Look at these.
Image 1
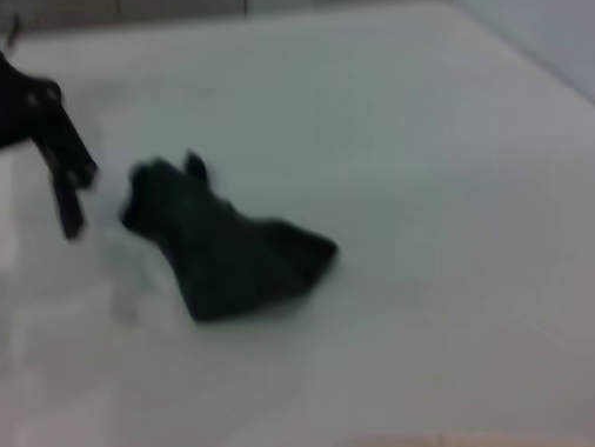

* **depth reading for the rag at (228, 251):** 37.6cm.
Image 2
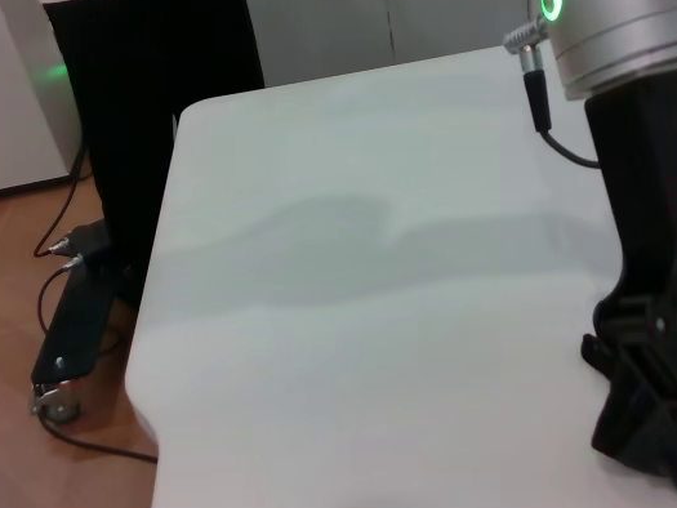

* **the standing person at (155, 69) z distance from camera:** 133.3cm.
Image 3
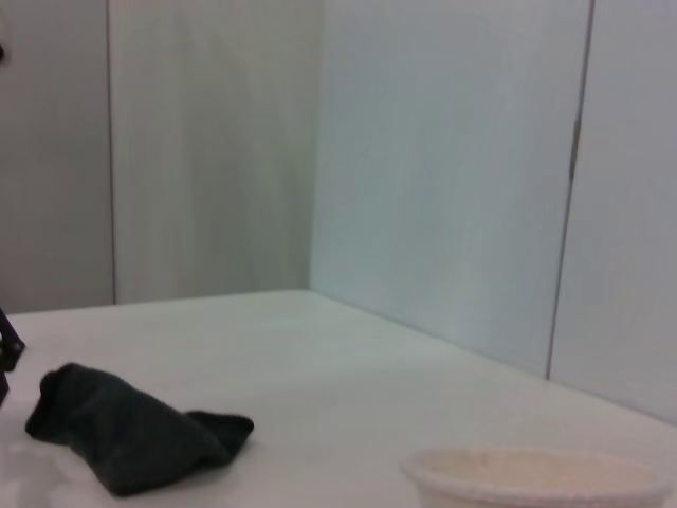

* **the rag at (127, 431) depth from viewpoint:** 34.3cm.
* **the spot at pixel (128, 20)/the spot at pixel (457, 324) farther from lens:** The spot at pixel (128, 20).
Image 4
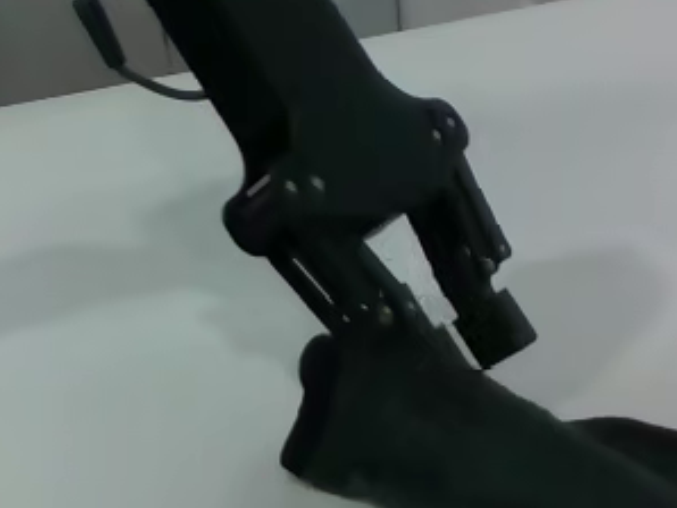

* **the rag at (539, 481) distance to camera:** 38.4cm.
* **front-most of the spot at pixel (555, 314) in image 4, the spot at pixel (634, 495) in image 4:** The spot at pixel (634, 495) in image 4.
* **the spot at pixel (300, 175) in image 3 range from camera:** 92.7cm.
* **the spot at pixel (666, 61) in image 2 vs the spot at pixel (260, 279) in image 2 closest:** The spot at pixel (666, 61) in image 2.
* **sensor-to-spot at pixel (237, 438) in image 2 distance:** 36.6cm.
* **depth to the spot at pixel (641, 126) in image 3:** 45.6cm.
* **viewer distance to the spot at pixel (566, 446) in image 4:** 38.9cm.
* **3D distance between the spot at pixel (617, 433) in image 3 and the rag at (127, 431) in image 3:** 32.0cm.
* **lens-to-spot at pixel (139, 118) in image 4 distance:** 68.9cm.
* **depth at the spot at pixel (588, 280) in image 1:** 42.4cm.
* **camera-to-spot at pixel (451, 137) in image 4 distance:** 40.4cm.
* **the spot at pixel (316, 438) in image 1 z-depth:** 33.4cm.
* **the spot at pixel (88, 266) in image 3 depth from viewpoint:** 166.9cm.
